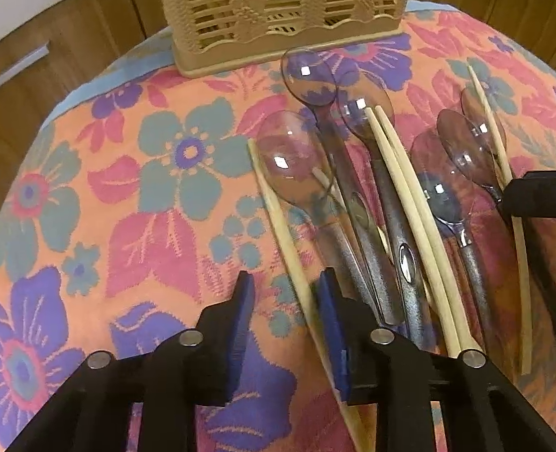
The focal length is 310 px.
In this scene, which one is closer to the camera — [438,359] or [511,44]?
[438,359]

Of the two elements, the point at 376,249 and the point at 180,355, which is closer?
the point at 180,355

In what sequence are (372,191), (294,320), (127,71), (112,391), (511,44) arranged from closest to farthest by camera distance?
(112,391)
(294,320)
(372,191)
(127,71)
(511,44)

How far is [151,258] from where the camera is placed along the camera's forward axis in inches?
5.44

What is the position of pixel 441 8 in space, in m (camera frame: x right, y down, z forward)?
(0.174, -0.230, 0.231)

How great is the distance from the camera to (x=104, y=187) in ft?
0.505

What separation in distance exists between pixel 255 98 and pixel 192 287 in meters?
0.117

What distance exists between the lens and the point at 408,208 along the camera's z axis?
134 millimetres

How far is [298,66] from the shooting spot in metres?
0.188

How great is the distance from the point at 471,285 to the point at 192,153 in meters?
0.161

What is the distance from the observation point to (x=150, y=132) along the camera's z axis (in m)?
0.168

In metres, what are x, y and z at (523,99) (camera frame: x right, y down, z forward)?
(0.209, -0.103, 0.180)

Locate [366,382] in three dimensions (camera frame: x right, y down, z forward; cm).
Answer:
(2.2, 3.9, 6.7)

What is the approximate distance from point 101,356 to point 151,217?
9.1 centimetres

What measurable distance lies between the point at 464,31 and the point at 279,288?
295 mm

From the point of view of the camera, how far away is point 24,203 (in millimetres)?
151

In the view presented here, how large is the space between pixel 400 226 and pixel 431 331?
0.051 m

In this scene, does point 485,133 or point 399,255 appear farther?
point 485,133

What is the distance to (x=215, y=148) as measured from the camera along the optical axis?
0.162 m

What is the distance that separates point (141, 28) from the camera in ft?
0.871

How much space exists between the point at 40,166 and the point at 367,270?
0.215 m

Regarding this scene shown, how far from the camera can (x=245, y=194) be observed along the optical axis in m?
0.150

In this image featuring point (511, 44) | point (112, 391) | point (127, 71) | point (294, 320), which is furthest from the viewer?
point (511, 44)
